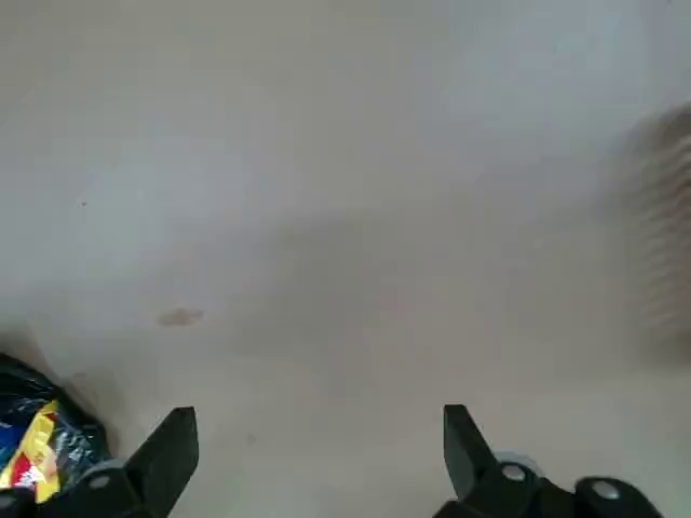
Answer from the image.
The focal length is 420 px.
The distance between the camera and point (148, 357) comes out to 23.5 inches.
The distance between the camera and point (86, 442) comes out to 23.8 inches.
The distance between the camera and point (43, 149) comes out to 21.1 inches.
The distance between the camera and point (325, 62) comes out to 17.9 inches.
